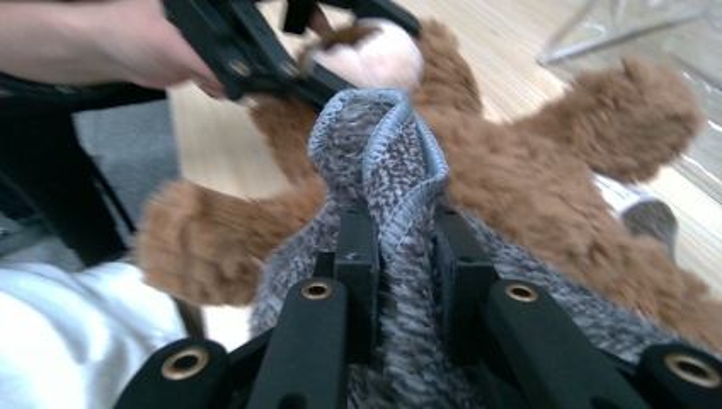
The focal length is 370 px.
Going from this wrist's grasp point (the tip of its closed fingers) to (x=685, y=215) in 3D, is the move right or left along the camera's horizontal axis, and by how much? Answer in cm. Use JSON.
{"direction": "right", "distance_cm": 20.2}

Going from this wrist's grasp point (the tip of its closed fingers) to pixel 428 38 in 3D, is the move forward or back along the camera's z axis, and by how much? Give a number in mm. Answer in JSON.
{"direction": "forward", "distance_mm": 101}

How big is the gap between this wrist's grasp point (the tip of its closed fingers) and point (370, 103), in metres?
0.044

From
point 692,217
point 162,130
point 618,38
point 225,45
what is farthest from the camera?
point 162,130

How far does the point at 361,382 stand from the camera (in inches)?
2.99

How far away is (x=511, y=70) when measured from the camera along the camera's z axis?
0.353m

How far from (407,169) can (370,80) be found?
0.104m

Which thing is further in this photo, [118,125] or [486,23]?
[118,125]

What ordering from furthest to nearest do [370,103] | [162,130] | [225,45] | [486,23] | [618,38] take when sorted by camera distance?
[162,130] > [486,23] > [618,38] > [225,45] > [370,103]

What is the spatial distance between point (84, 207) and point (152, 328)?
24.6 centimetres

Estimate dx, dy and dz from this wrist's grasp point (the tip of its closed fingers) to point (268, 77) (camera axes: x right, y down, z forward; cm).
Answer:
(-5.1, -6.5, 5.8)

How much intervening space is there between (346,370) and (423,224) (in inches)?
1.78

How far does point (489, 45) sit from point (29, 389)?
0.458 meters

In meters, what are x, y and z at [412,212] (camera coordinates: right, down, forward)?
(0.013, 0.002, 0.091)

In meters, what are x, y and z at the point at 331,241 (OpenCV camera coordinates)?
(-0.008, 0.010, 0.106)

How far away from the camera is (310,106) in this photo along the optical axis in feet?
0.605

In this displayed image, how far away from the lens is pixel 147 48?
0.198 m

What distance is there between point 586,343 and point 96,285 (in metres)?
0.379

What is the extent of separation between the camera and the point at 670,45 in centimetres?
35.6

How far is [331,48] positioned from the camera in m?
0.191

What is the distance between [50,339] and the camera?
0.766ft

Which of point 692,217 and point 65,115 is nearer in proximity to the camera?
point 692,217

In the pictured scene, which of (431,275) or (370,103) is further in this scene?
(370,103)

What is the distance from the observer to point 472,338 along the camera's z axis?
0.076m

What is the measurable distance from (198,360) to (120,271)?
0.336m

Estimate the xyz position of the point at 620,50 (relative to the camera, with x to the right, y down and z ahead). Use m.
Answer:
(0.253, -0.150, 0.357)

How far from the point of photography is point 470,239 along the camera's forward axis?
0.081 metres
